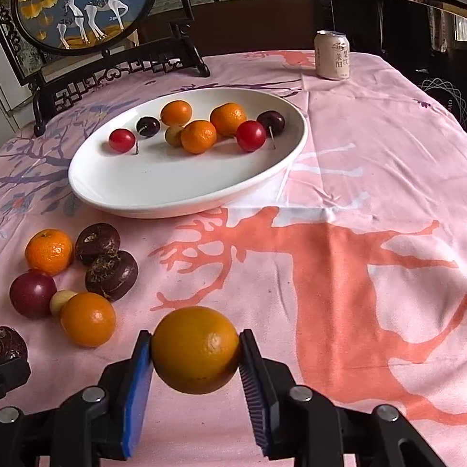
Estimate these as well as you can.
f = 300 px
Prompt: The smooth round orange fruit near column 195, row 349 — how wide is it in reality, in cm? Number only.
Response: 3

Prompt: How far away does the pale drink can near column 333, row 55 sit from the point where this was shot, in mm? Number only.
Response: 371

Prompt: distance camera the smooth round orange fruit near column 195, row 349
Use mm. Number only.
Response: 106

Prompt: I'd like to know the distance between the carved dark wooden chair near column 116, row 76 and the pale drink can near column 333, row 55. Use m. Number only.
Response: 0.45

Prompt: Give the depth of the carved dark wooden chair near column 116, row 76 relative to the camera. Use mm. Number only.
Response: 536

